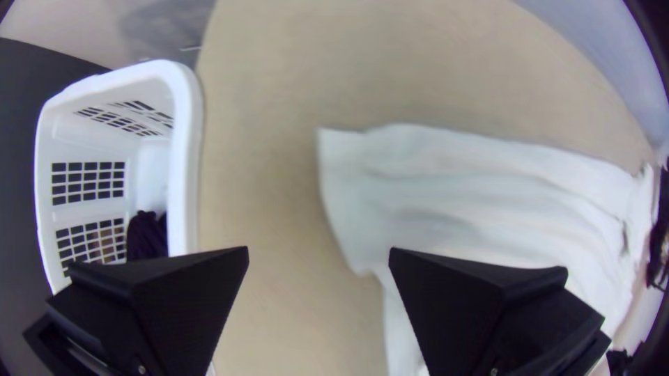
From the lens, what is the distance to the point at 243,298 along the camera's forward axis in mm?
161

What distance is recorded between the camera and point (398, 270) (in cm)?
9.8

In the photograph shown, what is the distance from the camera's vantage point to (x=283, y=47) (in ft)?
0.468

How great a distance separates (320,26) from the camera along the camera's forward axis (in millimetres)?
139

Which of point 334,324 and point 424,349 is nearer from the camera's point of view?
point 424,349

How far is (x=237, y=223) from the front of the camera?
0.156m

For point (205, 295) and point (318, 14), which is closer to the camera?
point (205, 295)

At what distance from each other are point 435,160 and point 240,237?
5.50 inches

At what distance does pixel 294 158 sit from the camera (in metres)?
0.149

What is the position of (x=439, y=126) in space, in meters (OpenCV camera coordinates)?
(0.079, -0.043, 0.138)

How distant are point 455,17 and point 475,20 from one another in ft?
0.068

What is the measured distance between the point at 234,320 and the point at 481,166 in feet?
0.713

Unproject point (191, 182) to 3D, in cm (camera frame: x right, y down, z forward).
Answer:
(-8.8, -0.7, 15.2)

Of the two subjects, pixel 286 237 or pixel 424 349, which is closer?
pixel 424 349

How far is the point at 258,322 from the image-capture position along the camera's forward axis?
16.2cm

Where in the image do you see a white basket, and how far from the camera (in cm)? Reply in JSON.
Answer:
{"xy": [185, 160], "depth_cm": 14.4}

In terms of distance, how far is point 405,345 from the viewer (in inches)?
5.95

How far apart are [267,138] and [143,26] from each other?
2.090ft
